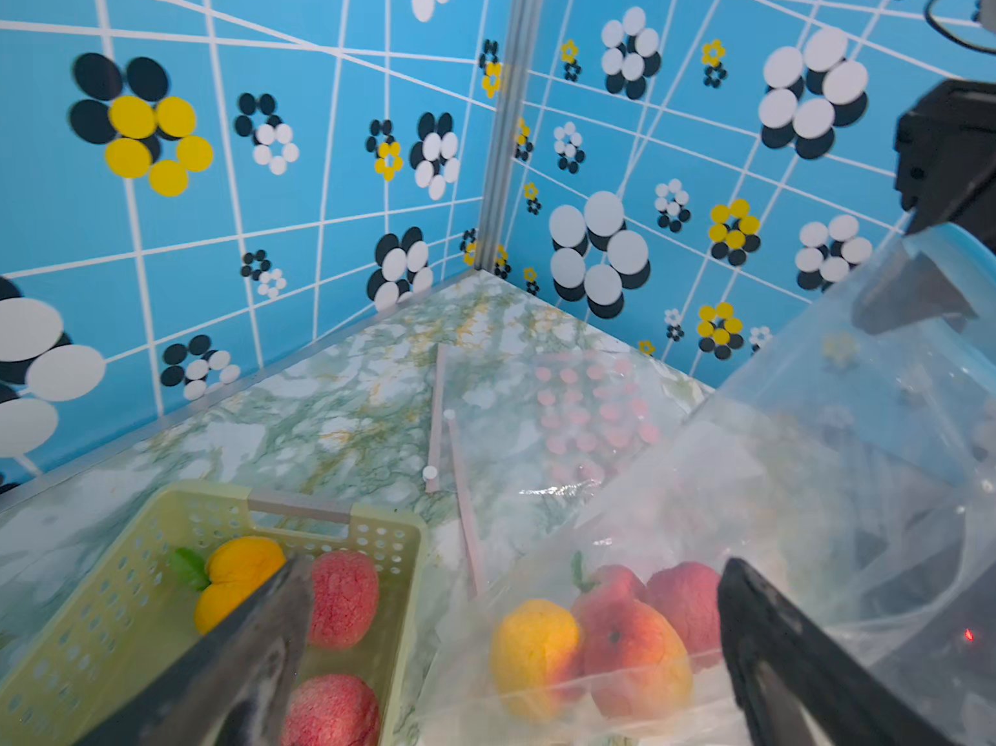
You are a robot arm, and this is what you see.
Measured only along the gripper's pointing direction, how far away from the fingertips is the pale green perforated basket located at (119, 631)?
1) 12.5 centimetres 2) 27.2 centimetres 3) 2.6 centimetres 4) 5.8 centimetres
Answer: 1
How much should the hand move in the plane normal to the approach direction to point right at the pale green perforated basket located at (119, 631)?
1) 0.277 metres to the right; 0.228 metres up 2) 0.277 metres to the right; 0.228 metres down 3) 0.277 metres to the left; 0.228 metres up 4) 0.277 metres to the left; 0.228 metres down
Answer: 4
